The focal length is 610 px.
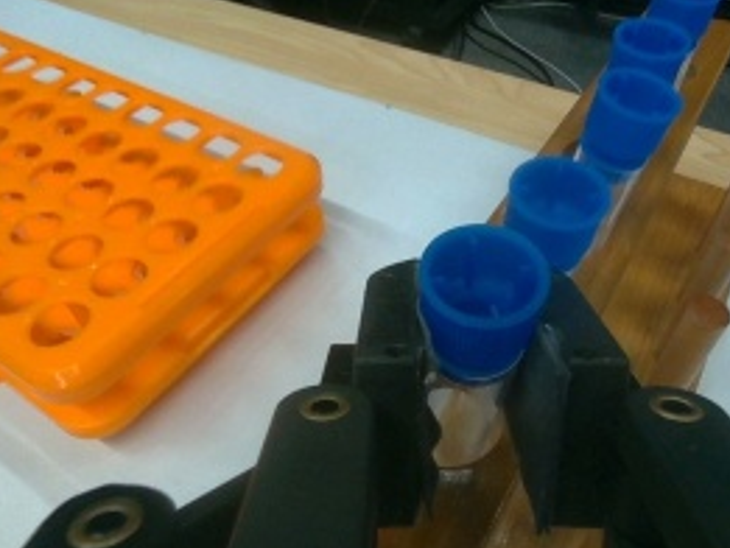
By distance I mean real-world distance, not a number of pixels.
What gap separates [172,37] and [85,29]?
0.191 ft

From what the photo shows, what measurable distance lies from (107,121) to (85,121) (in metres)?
0.012

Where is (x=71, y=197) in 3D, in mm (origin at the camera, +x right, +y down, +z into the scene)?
(-108, -28, 231)

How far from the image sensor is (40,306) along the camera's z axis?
7.59 inches

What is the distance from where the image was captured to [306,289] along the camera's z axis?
255 mm

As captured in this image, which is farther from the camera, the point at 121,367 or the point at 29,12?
the point at 29,12

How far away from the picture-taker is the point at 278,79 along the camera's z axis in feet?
1.220

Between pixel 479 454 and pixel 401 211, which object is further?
pixel 401 211

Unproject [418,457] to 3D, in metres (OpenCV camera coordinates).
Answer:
(0.007, 0.024, 0.077)

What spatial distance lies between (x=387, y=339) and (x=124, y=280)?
0.489 feet

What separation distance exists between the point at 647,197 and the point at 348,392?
0.118 m

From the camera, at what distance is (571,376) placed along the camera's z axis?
0.071 meters

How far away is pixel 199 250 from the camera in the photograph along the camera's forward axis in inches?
8.04

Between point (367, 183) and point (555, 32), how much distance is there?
163.4cm

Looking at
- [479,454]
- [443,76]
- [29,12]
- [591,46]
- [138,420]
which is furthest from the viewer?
[591,46]

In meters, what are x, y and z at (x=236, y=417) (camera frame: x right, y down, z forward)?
(-0.045, 0.051, 0.216)

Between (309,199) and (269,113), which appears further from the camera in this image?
(269,113)

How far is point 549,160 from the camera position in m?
0.082

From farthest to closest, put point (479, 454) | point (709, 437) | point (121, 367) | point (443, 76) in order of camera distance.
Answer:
point (443, 76) > point (121, 367) > point (479, 454) > point (709, 437)

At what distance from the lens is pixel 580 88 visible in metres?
1.503

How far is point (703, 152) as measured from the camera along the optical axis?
1.080 ft

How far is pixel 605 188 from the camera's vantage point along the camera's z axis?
8.0 cm
